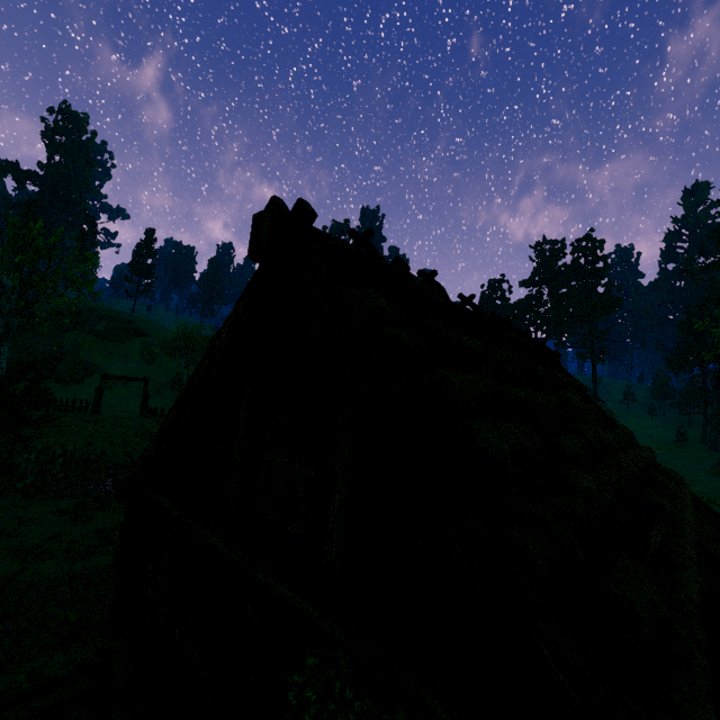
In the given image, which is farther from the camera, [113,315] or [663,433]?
[663,433]

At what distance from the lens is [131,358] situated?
57.8 meters

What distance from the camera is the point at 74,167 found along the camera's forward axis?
245 feet

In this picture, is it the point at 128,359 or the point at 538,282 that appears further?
the point at 538,282

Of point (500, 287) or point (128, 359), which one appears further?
point (500, 287)

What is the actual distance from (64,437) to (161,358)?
3714cm

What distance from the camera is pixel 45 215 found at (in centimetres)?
7219

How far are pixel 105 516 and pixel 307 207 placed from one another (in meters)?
16.0

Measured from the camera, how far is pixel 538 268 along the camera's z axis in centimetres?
6950

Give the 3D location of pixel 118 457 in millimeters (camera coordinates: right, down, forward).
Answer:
(-17648, 7117, 26328)

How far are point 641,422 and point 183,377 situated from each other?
8554 centimetres

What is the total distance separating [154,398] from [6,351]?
18.5m

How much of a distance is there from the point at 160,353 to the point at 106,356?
773cm

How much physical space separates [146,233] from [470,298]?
75.2 metres

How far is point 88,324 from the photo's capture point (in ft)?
189

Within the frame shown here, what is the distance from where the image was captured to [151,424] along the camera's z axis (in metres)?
32.9

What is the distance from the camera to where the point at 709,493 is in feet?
97.3

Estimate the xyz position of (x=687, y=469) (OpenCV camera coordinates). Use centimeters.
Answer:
(3709, 1241, 4072)

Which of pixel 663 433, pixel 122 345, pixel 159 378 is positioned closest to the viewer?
pixel 159 378

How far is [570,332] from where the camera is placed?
68.6 metres

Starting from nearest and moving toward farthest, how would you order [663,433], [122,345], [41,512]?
1. [41,512]
2. [122,345]
3. [663,433]

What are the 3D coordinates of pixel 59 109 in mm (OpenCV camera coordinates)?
(-59299, -49324, 70938)

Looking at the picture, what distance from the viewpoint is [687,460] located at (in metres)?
50.6
